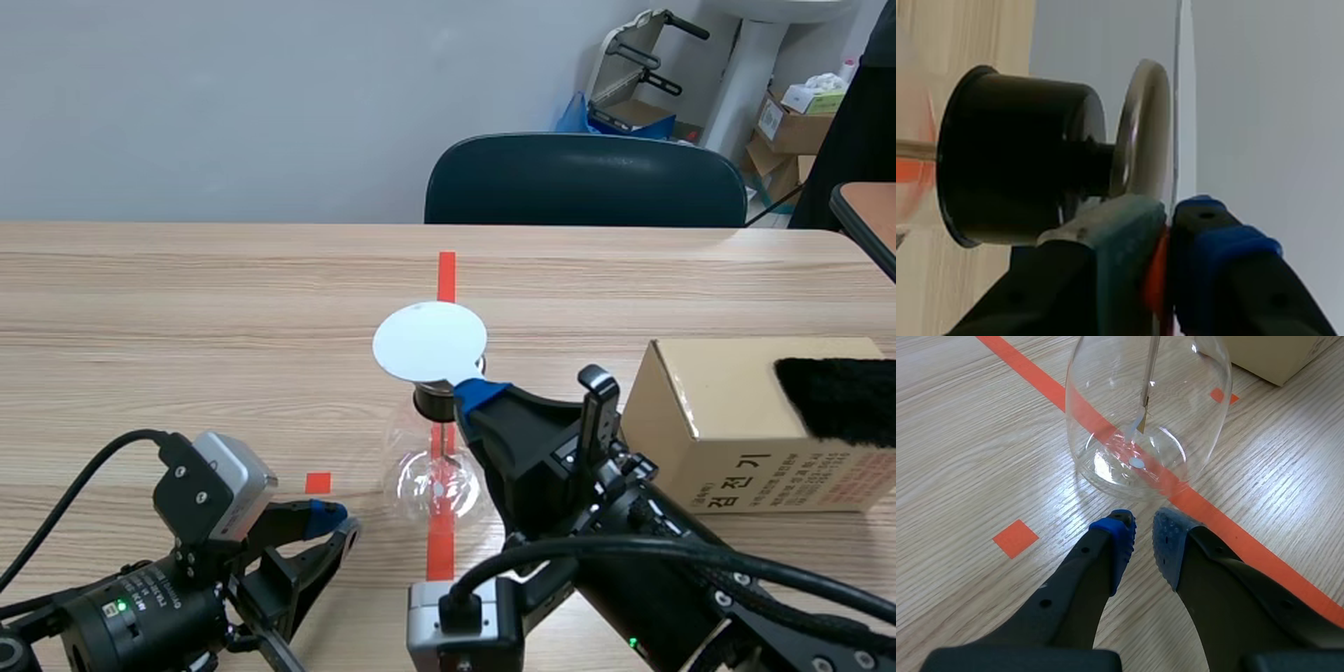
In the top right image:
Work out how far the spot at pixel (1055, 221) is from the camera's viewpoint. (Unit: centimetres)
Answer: 14 centimetres.
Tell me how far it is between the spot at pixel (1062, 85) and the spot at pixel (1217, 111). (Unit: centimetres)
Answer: 108 centimetres.
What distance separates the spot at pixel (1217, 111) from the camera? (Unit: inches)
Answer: 47 inches.
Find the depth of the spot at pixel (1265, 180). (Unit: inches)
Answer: 52 inches.
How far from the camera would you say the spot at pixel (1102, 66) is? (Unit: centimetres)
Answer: 117 centimetres.
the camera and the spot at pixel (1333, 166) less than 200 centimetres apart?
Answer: Yes.
